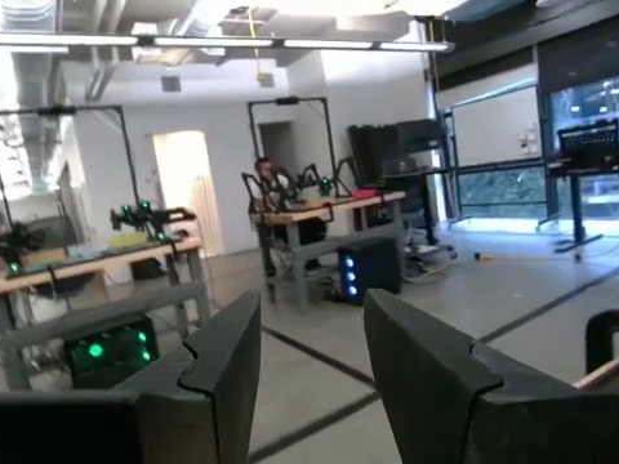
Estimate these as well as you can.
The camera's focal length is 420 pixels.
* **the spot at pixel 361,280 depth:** 3.48 m
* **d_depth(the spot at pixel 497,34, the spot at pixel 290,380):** 2.72 m
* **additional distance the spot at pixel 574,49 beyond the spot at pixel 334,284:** 0.85 m
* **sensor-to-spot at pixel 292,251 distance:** 3.37 m
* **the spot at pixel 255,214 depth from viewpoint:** 3.66 m
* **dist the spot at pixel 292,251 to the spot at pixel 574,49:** 3.76 m
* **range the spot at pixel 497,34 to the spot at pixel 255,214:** 3.72 m
